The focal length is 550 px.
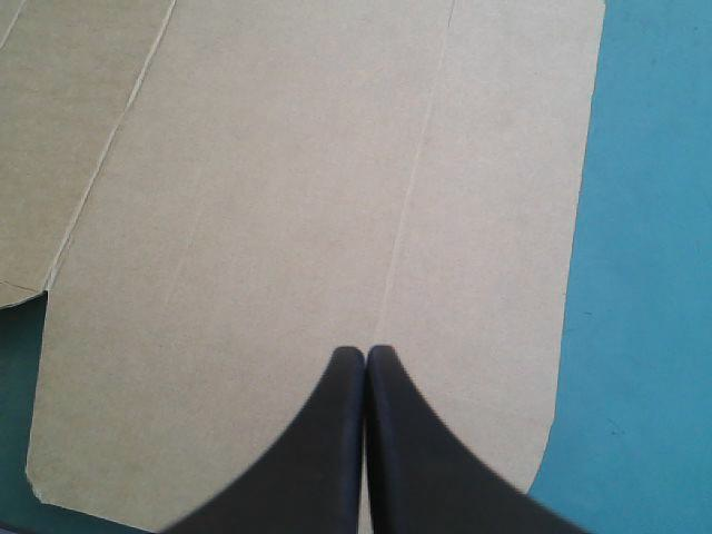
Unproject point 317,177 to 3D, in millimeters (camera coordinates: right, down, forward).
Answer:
(-23, -39, 335)

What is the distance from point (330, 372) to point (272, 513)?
0.04 meters

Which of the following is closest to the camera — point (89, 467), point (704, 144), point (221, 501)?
point (221, 501)

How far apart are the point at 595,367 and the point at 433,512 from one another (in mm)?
274

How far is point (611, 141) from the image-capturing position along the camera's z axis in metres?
0.35

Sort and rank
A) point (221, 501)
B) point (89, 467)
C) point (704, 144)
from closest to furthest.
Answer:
1. point (221, 501)
2. point (89, 467)
3. point (704, 144)

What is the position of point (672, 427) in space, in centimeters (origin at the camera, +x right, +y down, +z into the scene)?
(16.9, 10.0, 29.6)

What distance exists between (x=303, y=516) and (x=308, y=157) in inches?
11.42

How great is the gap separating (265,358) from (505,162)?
0.610 feet

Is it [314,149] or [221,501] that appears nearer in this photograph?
[221,501]

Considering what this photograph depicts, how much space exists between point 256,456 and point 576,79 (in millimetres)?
301

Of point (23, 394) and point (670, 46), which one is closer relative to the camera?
point (23, 394)

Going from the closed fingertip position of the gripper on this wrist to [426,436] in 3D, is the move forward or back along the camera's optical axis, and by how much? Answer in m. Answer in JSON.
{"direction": "back", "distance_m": 0.040}

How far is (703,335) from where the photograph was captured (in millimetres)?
311

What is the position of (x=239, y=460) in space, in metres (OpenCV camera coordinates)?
(-0.059, 0.112, 0.284)

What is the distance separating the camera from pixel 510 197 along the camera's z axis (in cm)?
33.4

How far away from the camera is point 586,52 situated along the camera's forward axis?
0.37 m

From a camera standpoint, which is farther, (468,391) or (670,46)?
(670,46)

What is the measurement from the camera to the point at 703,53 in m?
0.37

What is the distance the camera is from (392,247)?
1.057 ft

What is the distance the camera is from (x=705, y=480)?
289mm

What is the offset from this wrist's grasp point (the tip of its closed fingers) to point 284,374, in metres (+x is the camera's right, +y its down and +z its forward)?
(-0.040, 0.040, 0.175)

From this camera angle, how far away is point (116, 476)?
0.918 feet

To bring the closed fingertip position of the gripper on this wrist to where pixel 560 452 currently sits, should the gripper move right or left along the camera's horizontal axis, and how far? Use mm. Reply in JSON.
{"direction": "right", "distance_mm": 106}

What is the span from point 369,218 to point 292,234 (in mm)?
47

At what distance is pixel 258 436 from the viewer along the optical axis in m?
0.29

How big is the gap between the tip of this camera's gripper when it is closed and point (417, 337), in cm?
18.8
